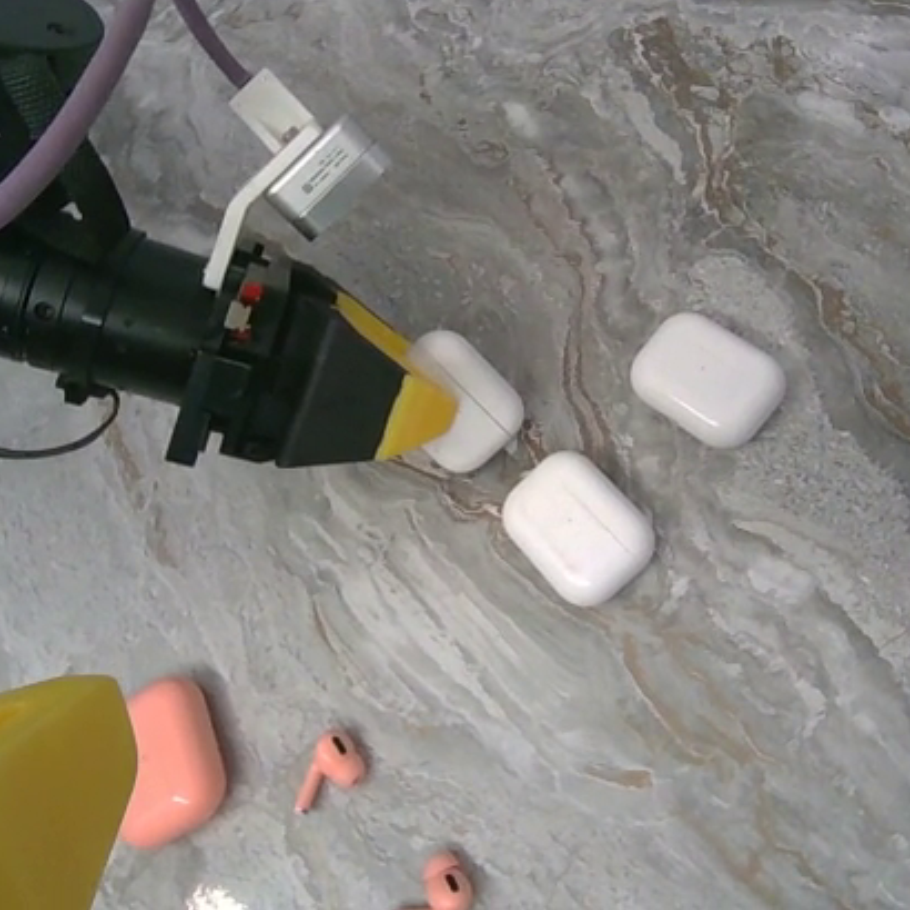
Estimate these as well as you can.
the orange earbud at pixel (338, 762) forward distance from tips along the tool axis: 165 mm
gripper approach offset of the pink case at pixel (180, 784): 164 mm
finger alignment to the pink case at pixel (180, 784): Left: 141 mm, then down: 209 mm
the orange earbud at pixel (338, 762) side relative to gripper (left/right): Left
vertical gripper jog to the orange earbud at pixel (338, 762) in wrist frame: Down: 198 mm
